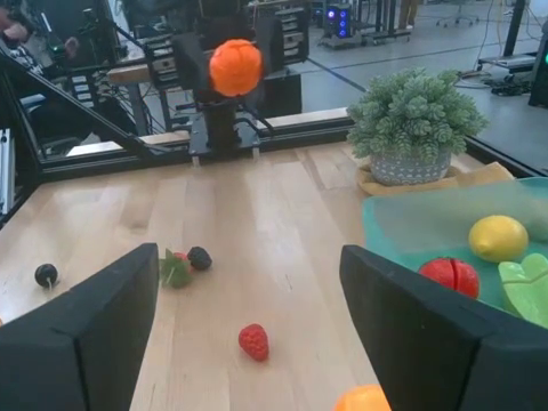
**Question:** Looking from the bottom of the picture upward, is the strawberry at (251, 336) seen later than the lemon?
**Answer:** No.

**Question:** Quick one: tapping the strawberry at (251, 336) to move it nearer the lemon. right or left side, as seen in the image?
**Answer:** Left.

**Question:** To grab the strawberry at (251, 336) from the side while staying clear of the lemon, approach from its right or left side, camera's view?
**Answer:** Left.

